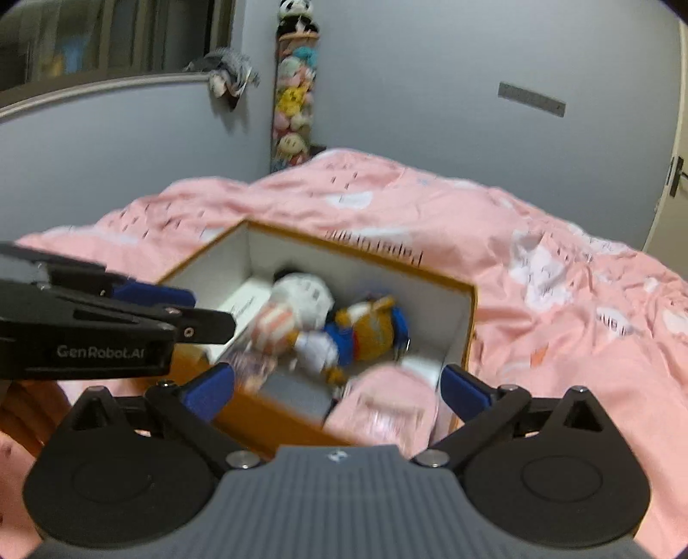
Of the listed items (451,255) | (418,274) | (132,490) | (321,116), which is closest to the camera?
(132,490)

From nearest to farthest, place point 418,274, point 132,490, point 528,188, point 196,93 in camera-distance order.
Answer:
point 132,490 < point 418,274 < point 196,93 < point 528,188

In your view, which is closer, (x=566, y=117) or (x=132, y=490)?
(x=132, y=490)

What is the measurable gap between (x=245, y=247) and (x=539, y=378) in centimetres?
38.5

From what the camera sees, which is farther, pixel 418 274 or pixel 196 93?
pixel 196 93

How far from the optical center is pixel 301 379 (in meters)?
0.331

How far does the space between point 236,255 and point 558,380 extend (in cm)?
40.2

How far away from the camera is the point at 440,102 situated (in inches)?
64.37

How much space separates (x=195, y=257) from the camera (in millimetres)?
334

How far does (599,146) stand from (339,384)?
2058 millimetres

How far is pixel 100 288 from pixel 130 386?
0.590ft

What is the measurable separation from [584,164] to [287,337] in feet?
6.609

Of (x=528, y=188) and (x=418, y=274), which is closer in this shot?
(x=418, y=274)

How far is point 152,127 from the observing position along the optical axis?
46.98 inches

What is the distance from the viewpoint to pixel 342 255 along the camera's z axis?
37.8 centimetres

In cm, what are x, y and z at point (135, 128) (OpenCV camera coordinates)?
(-92.9, -73.3, 111.0)

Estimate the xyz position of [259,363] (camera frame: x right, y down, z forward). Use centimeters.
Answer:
(-8.7, 8.0, 33.4)

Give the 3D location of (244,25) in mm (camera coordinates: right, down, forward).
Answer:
(-558, -1547, 1347)

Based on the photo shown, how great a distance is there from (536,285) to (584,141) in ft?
5.224

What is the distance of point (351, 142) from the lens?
6.533ft

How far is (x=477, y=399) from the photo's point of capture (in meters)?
0.098

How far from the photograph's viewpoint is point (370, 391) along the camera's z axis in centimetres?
28.3

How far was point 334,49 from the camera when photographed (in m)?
1.676
